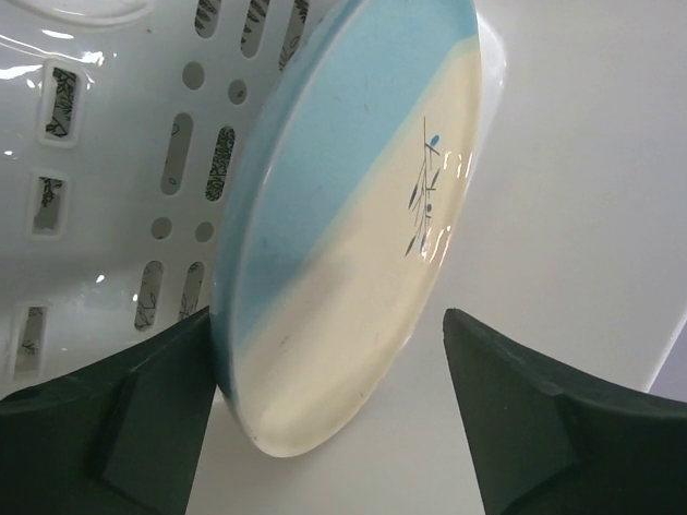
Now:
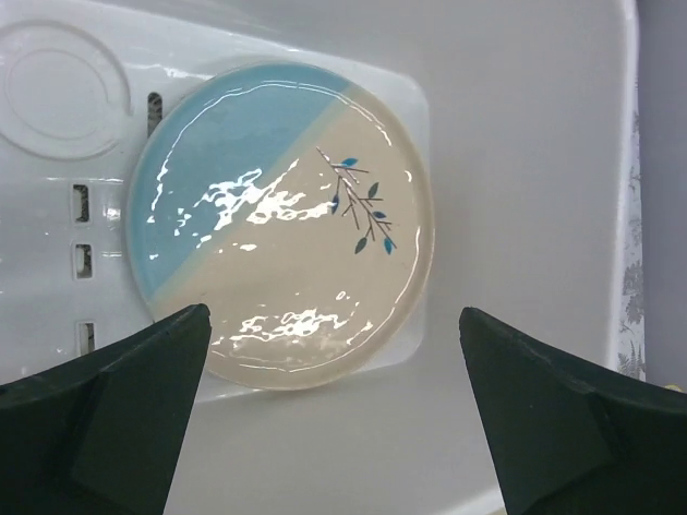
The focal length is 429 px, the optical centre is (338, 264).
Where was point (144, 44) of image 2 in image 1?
out of view
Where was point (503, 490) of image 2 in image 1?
on the gripper
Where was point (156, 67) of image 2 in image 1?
out of view
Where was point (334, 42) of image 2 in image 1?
out of view
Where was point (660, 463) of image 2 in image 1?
on the gripper
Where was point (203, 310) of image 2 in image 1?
on the gripper
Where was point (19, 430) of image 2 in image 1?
on the gripper
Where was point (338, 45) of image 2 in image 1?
out of view
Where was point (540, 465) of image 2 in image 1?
on the gripper
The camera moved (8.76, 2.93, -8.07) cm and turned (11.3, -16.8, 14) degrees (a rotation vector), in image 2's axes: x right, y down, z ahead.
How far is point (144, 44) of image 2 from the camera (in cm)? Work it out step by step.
Same point in image 1: out of view, so can't triangulate
Depth by eye ≈ 24.0 cm
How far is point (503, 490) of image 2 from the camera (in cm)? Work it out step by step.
Same point in image 1: it moves with the camera, so can't triangulate
Depth by eye ≈ 11.2 cm
